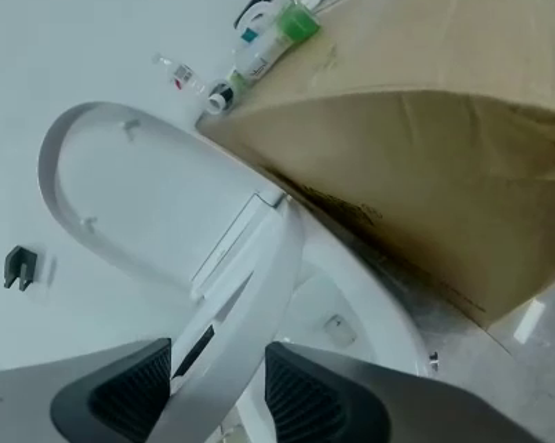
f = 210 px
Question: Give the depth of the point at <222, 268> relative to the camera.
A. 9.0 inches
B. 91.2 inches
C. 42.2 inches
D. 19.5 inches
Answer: D

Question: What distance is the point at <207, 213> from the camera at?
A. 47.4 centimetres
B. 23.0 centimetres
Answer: A

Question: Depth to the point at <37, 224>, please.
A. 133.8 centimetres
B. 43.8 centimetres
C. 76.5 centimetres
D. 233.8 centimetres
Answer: B

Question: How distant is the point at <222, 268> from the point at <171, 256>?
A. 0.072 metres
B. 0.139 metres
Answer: B

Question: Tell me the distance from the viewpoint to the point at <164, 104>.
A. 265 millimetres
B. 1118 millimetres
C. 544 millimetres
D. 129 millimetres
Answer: C

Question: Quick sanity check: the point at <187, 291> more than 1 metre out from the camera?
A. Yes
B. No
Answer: B

